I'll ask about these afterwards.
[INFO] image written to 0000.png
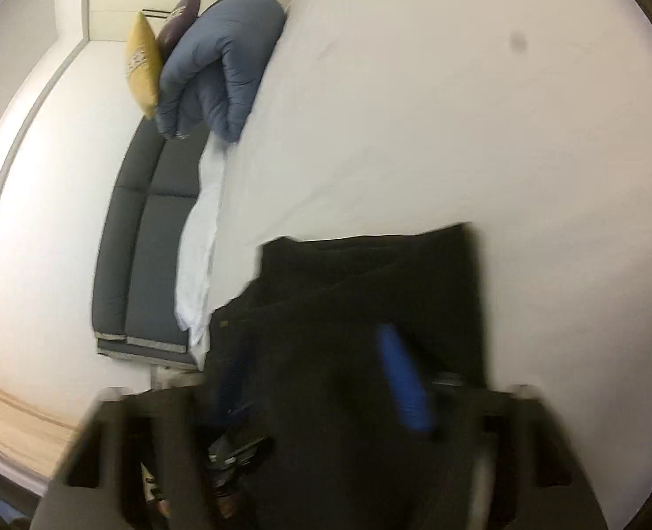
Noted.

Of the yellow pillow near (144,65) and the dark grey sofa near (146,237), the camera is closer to the yellow pillow.
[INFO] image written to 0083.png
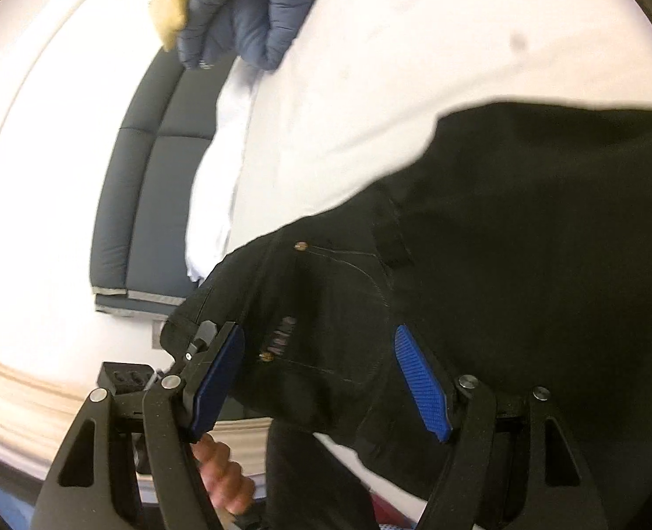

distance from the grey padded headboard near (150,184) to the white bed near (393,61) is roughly 1.41 m
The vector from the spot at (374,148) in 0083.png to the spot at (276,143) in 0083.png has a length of 0.36 m.
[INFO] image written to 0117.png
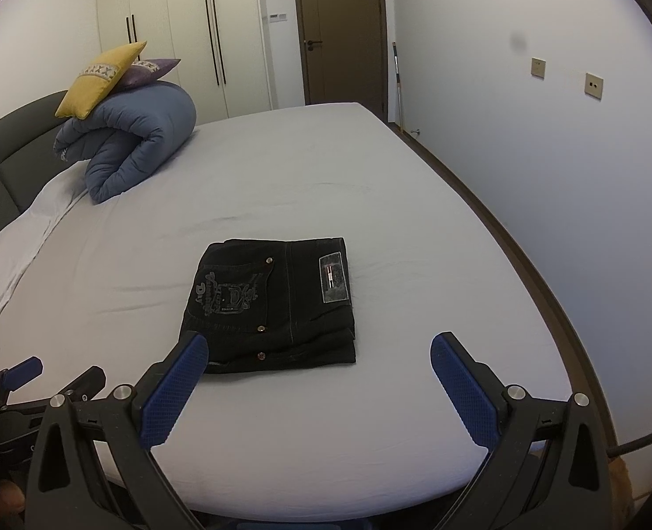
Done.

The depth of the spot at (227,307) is 0.38 m.
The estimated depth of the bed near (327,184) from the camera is 0.66 m.
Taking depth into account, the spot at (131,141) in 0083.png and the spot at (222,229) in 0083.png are 0.96 m apart.
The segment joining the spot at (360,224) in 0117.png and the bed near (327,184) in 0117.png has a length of 0.19 m.
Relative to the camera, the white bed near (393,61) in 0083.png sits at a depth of 0.23 m.
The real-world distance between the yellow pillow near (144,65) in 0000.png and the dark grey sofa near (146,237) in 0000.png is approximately 1.06 m.
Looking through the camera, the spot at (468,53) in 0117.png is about 1.17 m away.
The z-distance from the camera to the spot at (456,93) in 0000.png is 0.13 m.
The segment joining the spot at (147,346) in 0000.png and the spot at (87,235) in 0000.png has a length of 0.83 m.
